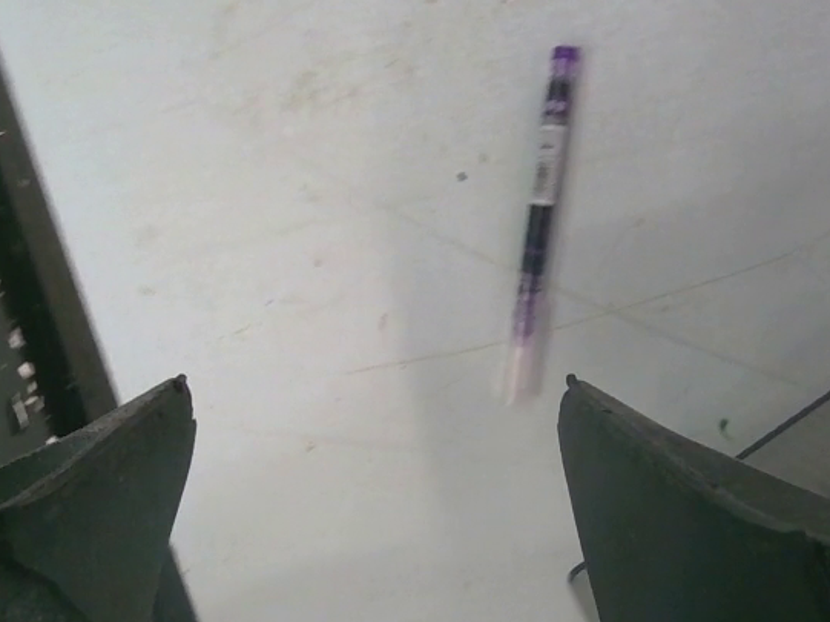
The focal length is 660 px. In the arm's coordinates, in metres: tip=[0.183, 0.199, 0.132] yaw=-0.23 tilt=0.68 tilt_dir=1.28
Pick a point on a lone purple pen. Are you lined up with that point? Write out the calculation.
Lone purple pen: at (542, 208)
Where the gripper would land if it went straight down: (361, 293)
Error right in the image ~ 0.071 m
Error up in the image ~ 0.035 m
Image right, in the arm's axes = (cos(yaw), sin(yaw)) = (cos(-0.23), sin(-0.23)) = (0.974, -0.228)
Image up, in the arm's axes = (-sin(yaw), cos(yaw)) = (0.228, 0.974)
Move = error right * image right + error up * image up = 0.071 * (0.974, -0.228) + 0.035 * (0.228, 0.974) = (0.077, 0.018) m
Goal = tip + move = (0.183, 0.199) + (0.077, 0.018) = (0.260, 0.217) m
Distance to move = sqrt(0.077**2 + 0.018**2) = 0.079 m
Lined up (within 0.02 m)? 0.079 >= 0.02, so no
